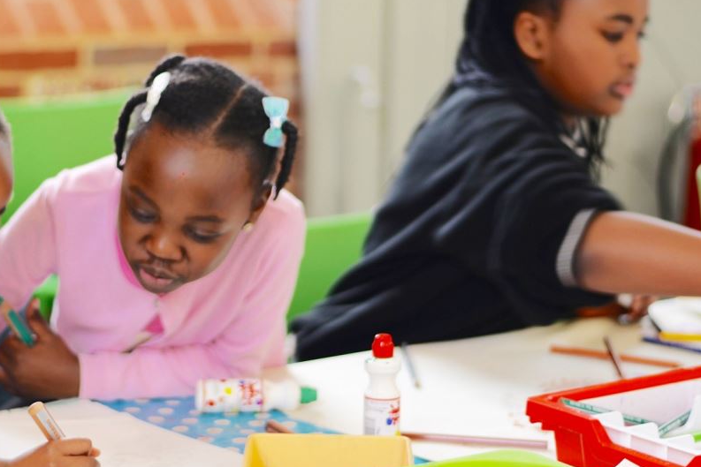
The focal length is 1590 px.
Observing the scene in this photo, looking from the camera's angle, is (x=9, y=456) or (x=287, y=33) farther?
(x=287, y=33)

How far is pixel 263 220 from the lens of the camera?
1.89 m

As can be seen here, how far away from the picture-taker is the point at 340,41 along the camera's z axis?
12.2 feet

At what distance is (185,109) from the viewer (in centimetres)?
170

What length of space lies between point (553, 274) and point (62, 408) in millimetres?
645

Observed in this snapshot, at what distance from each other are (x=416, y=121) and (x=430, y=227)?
1.76 m

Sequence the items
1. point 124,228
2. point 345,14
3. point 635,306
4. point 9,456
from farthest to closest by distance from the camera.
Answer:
point 345,14, point 635,306, point 124,228, point 9,456

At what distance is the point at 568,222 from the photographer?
1.94 m

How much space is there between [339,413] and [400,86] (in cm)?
220

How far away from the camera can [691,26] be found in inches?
170

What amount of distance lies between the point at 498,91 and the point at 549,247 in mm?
283

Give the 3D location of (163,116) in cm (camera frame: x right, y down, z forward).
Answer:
(-20, -13, 171)

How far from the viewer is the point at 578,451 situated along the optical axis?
1.39 meters

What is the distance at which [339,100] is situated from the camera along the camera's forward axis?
3.76m

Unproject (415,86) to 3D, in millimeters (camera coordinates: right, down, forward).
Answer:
(154, -352, 3827)

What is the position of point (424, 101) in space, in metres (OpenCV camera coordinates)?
(0.18, -0.32, 3.86)

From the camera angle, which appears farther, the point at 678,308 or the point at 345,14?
the point at 345,14

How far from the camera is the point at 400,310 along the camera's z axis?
2102 millimetres

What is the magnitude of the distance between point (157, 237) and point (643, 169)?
2780 mm

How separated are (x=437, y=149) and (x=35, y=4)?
1597 millimetres

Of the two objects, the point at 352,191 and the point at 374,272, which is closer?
the point at 374,272

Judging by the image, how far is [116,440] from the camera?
1.54 meters

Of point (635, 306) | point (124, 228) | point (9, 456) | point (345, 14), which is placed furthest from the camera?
point (345, 14)
